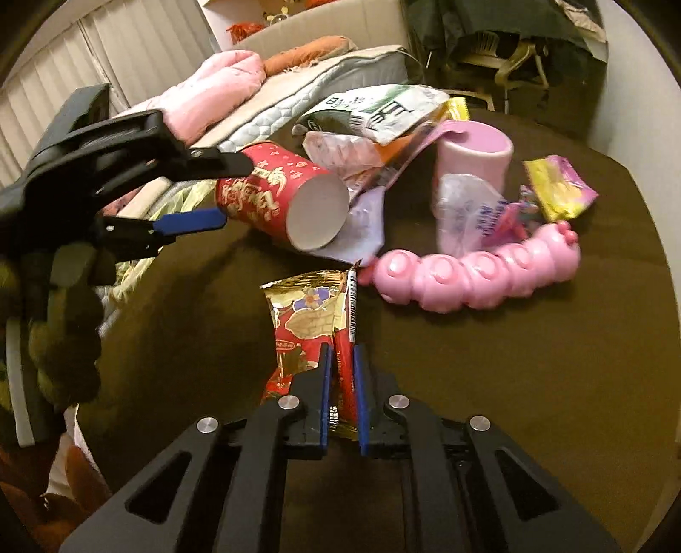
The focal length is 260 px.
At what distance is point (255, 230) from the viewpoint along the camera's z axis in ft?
0.703

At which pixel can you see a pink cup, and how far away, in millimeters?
[473,170], 127 millimeters

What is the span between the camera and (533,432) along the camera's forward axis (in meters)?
0.095

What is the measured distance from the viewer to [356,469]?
0.108 metres

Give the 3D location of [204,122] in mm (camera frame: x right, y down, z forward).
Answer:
(-343, -412, 503)

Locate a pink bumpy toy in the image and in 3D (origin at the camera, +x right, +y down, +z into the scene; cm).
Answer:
(477, 277), at (7.1, -0.4, 12.5)

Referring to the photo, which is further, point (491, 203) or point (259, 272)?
point (259, 272)

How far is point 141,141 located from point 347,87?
790mm

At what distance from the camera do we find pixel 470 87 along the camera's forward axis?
39.61 inches

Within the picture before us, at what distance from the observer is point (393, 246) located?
17.6 cm

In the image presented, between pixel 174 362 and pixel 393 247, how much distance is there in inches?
7.14

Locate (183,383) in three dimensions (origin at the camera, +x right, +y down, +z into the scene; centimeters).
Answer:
(-11.1, 6.9, 15.2)

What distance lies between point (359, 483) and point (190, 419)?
0.114 metres

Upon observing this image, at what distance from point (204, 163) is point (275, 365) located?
12.3 centimetres

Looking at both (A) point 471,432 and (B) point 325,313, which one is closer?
(A) point 471,432

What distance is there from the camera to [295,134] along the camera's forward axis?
0.852 feet

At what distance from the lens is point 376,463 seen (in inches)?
4.26

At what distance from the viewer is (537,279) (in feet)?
0.399

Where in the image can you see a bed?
(298, 89)
